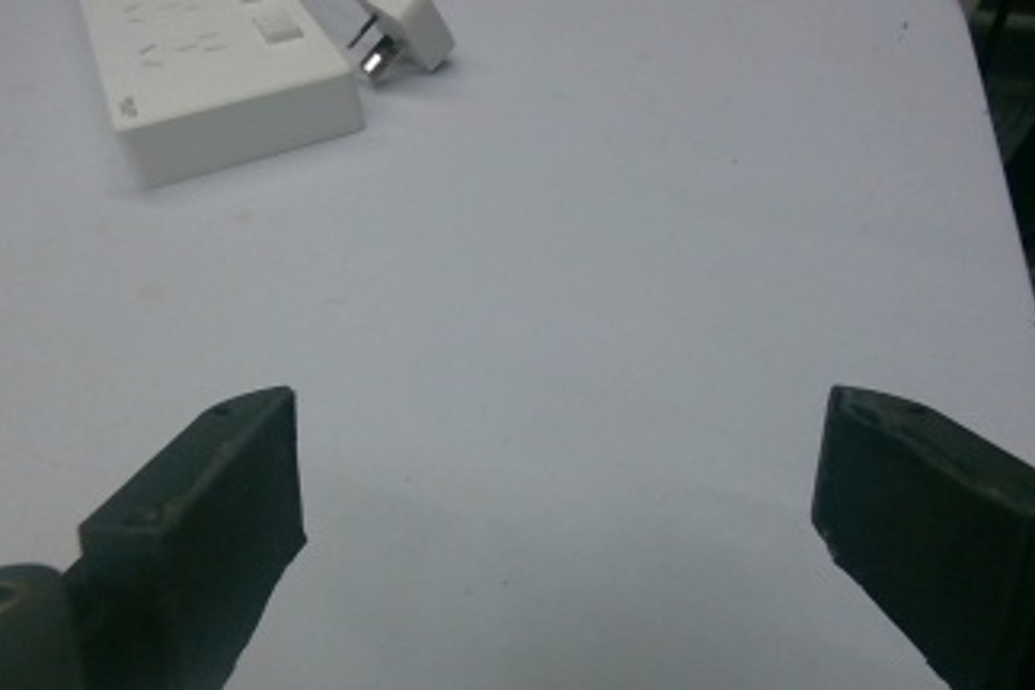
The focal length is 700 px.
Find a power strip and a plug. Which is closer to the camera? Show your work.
Power strip: at (225, 71), depth ≈ 25.5 cm
Plug: at (416, 39), depth ≈ 28.0 cm
Compare the depths: 25.5 < 28.0
Closer: power strip
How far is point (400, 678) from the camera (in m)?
0.14
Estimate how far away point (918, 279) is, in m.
0.21
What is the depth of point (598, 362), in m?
0.19
